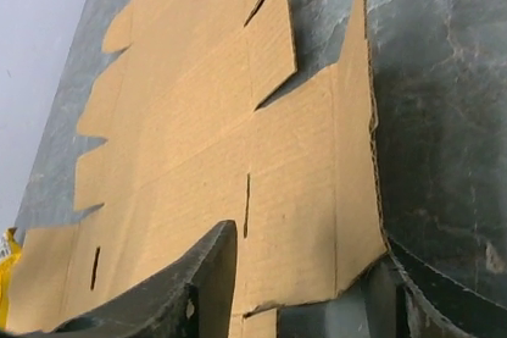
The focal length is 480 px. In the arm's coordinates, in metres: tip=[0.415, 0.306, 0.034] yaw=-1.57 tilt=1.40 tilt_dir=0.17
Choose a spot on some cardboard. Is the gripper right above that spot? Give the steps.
Cardboard: at (193, 156)
Going straight down, the gripper lands at: (332, 245)
Offset right in the image ≈ -0.098 m
Offset up in the image ≈ 0.073 m
Image right, in the arm's axes = (cos(yaw), sin(yaw)) = (cos(-1.57), sin(-1.57)) = (0.001, -1.000)
Image up, in the arm's axes = (-sin(yaw), cos(yaw)) = (1.000, 0.001)
Move = offset right · image right + offset up · image up = -0.098 · (0.001, -1.000) + 0.073 · (1.000, 0.001) = (0.073, 0.098) m
Target = tip + move = (0.415, 0.306) + (0.073, 0.098) = (0.488, 0.404) m
Length of the move = √(0.073² + 0.098²) = 0.122 m
Lined up (within 0.02 m)? 0.122 ≥ 0.02, so no
